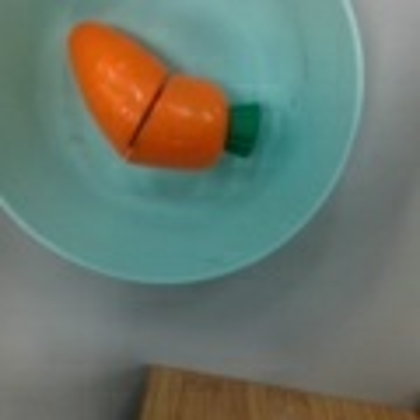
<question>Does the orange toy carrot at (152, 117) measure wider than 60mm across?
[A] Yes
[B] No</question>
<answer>[B] No</answer>
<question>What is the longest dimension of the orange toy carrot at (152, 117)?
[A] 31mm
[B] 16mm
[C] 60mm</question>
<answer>[C] 60mm</answer>
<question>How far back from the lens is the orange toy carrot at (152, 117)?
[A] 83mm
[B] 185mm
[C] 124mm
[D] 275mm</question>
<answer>[B] 185mm</answer>
